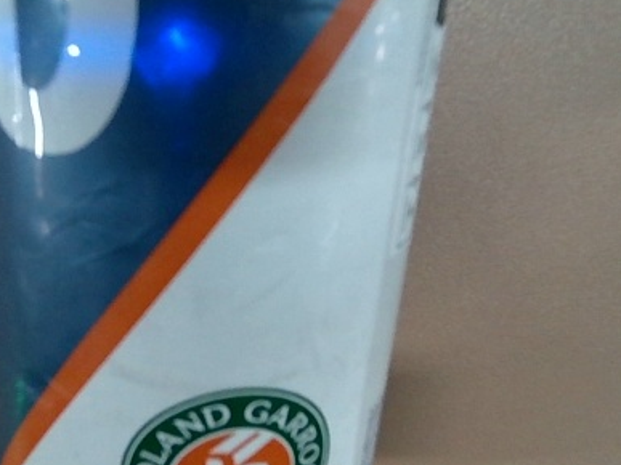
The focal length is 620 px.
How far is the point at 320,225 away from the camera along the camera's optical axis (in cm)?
7.5

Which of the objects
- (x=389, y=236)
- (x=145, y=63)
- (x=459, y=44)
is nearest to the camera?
(x=145, y=63)

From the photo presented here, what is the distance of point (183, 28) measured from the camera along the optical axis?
6.2cm

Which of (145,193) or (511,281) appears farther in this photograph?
(511,281)

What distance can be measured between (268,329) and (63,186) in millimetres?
30

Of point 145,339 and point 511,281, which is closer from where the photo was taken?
point 145,339

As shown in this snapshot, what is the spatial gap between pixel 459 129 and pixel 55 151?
9.9 centimetres

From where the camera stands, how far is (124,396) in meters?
0.08

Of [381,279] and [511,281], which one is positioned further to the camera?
[511,281]

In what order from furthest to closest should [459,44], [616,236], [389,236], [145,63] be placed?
1. [616,236]
2. [459,44]
3. [389,236]
4. [145,63]

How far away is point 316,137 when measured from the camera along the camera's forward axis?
0.233 ft

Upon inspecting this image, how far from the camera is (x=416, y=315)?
15.9 cm

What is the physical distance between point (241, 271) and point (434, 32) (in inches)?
1.66

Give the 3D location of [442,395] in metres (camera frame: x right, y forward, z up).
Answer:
(0.035, 0.169, -0.044)

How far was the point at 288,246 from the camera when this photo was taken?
7.4 cm

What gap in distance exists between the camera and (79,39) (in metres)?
0.06

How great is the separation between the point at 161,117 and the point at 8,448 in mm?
56

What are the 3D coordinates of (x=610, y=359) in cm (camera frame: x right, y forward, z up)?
(7.9, 17.2, -3.4)

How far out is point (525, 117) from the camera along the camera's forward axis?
0.14 metres

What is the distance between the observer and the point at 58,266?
0.232 ft

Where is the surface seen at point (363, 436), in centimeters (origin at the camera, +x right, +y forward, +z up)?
(0.8, 9.7, -3.2)

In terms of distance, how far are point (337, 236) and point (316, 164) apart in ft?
0.03
